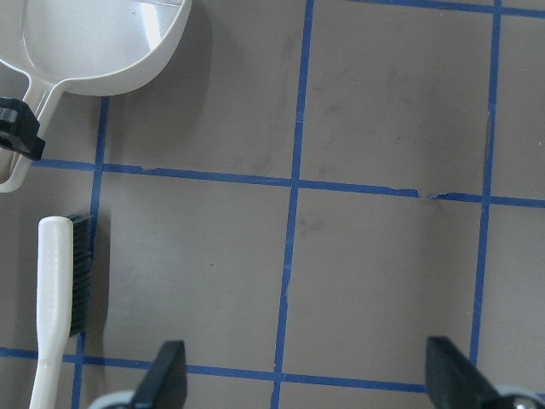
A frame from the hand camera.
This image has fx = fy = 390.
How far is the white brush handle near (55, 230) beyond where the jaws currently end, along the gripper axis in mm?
Approx. 276 millimeters
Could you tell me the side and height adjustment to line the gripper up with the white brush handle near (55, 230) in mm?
Left 254 millimeters, up 4 millimeters
